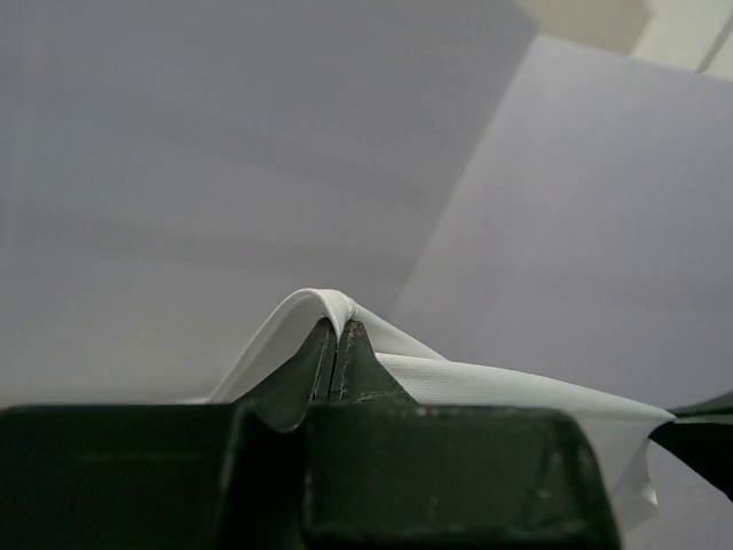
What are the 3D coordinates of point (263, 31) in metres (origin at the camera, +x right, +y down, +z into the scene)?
(-0.127, -0.337, 0.606)

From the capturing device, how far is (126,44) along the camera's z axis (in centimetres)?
55.1

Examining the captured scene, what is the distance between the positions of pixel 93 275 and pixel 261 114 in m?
0.359

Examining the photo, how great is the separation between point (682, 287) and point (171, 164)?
3.080 ft

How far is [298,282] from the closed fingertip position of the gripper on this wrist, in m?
0.781

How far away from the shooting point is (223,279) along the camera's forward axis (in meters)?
0.825

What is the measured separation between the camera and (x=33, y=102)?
53.1 cm

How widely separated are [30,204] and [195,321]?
33.9 cm

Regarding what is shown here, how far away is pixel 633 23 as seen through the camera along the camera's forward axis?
70.3 cm

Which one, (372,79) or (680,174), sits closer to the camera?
(372,79)

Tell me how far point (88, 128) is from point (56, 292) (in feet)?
0.844

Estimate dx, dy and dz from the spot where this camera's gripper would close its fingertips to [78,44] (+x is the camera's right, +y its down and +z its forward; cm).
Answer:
(-32.6, -29.6, 37.8)

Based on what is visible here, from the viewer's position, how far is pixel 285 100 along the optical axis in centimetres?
67.2

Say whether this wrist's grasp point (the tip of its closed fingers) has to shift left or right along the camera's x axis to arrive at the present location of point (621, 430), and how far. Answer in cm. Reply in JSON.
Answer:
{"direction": "right", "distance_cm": 18.5}

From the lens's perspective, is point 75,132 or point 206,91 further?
point 206,91

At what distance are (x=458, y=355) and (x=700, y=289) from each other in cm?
48.2

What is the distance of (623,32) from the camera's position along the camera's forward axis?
708mm

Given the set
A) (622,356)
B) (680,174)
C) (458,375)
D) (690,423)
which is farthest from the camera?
(622,356)

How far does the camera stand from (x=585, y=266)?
868 mm

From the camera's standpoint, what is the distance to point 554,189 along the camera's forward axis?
2.705ft

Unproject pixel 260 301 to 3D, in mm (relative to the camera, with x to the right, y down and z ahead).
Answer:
(-195, 45, 902)

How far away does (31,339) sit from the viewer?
0.690 metres

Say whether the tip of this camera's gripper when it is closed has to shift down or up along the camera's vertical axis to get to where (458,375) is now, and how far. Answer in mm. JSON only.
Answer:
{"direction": "down", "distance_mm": 30}

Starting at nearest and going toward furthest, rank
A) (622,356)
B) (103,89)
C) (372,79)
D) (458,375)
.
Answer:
(458,375) < (103,89) < (372,79) < (622,356)

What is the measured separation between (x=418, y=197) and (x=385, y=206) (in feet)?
0.225

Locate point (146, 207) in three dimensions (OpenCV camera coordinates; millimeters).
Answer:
(-320, -108, 675)
